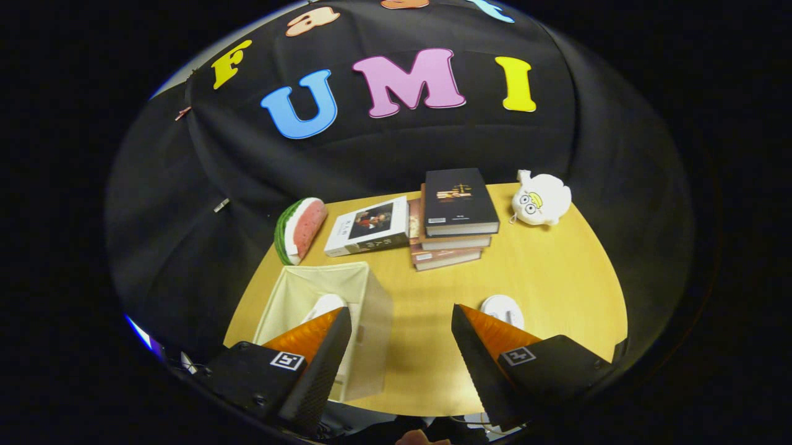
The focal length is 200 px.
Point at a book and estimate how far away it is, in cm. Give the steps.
Position in the image: (460, 207)
Edge pixels: (424, 204), (491, 200)
Apparent size = √((491 - 424)² + (204 - 200)²) = 67 px
True size ≈ 16.2 cm
Distance = focal length · true size / apparent size = 200 · 16.2 / 67 = 48.4 cm
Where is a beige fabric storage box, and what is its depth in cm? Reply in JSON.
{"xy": [306, 282], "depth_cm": 36.6}
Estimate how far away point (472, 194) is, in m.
0.48
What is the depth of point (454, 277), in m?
0.45
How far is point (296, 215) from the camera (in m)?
0.59
